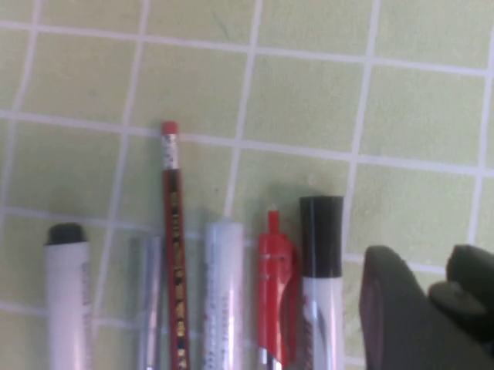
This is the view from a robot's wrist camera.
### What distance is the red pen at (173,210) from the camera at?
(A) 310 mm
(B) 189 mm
B

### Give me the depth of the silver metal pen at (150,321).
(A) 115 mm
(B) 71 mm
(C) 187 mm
C

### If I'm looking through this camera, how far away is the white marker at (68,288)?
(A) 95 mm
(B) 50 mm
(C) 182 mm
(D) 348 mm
C

